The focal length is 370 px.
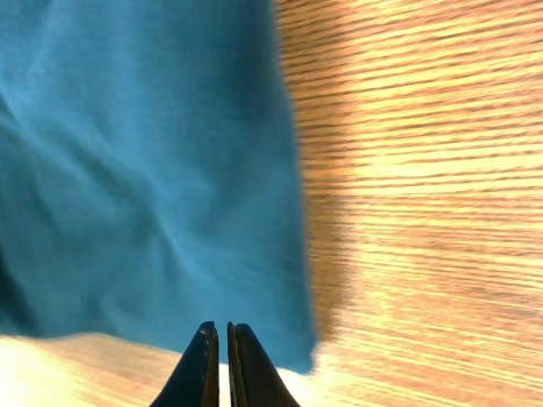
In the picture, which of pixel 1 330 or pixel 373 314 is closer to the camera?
pixel 373 314

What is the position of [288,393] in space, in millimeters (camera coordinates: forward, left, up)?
(60, -3, -31)

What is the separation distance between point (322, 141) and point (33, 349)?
0.29 metres

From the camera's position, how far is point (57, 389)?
285 millimetres

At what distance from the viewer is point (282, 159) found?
137 millimetres

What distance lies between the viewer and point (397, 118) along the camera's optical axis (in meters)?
0.12

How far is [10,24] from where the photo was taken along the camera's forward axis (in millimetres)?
157

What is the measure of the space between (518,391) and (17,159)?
10.02 inches

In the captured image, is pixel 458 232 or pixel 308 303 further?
pixel 308 303

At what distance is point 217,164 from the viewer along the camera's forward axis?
14.4cm

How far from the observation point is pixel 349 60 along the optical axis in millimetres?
123

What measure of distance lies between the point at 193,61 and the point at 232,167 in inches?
1.62

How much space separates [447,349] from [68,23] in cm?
19.7

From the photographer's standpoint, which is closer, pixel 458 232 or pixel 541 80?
pixel 541 80

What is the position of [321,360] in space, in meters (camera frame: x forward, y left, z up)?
(0.169, -0.022, -0.071)

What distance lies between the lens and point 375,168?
13.2 centimetres

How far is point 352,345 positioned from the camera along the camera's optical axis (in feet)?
0.53

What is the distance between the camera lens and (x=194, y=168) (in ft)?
0.48

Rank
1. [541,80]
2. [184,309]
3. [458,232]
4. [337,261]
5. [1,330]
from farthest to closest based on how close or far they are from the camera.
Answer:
[1,330], [184,309], [337,261], [458,232], [541,80]

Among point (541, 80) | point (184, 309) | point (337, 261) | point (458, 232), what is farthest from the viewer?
point (184, 309)

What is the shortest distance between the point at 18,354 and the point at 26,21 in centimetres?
27.4

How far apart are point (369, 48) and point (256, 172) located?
5.6 centimetres

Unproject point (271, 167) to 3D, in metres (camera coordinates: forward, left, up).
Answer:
(0.139, 0.000, 0.013)
